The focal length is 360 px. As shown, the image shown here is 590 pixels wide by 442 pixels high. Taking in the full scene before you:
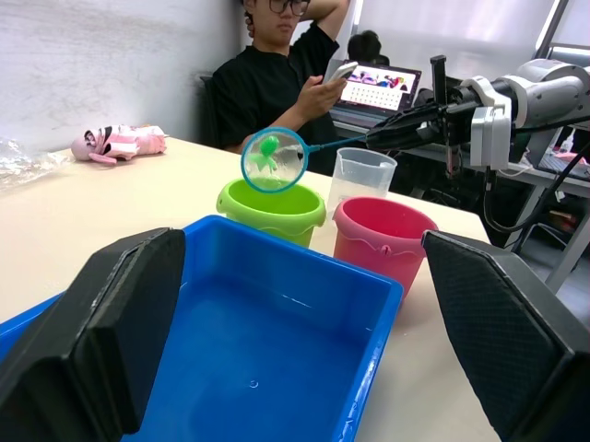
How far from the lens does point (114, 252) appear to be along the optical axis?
0.242 feet

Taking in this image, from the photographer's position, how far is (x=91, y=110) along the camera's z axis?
758mm

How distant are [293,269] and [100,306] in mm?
277

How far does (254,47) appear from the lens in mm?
1096

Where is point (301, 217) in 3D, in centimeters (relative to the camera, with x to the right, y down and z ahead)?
(1.0, -0.5, 36.2)

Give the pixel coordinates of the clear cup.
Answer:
(360,178)

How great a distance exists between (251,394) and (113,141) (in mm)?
577

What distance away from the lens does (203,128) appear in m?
1.136

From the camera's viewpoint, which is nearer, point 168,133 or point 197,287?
point 197,287

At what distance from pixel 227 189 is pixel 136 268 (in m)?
0.324

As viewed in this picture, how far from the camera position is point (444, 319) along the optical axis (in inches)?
3.61

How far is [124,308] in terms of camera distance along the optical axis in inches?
2.43

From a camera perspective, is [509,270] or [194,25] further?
[194,25]

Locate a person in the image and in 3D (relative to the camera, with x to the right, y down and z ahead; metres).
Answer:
(289, 83), at (-0.007, -0.434, 1.122)

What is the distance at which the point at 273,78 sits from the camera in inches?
43.00

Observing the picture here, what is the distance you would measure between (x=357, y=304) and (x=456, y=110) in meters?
0.200

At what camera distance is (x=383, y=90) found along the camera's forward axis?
154.2 cm

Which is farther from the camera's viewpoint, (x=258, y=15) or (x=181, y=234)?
(x=258, y=15)

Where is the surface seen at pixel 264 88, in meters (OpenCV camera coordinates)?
(-0.083, -0.397, 1.071)
